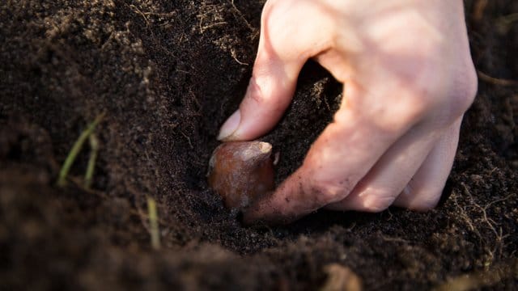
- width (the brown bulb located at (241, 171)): 1 inch.
